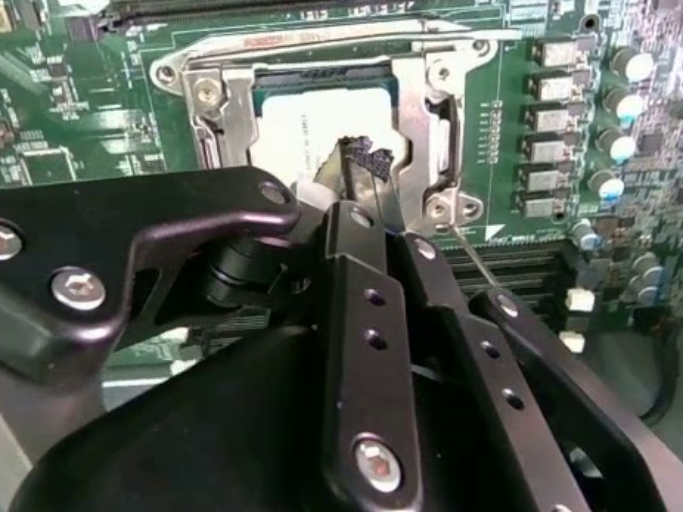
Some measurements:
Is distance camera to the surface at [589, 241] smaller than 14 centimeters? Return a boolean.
False
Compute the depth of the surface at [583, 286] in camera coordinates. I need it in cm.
The estimated depth of the surface at [583, 286] from the camera is 20.4 centimeters.
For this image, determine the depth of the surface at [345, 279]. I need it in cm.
From the look of it, the surface at [345, 279] is 9.6 centimeters from the camera.
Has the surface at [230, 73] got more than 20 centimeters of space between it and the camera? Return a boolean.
False
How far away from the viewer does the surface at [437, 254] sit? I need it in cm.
The camera is separated from the surface at [437, 254] by 12.8 centimeters.
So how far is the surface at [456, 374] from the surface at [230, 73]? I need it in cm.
The surface at [456, 374] and the surface at [230, 73] sit about 11.2 centimeters from each other.
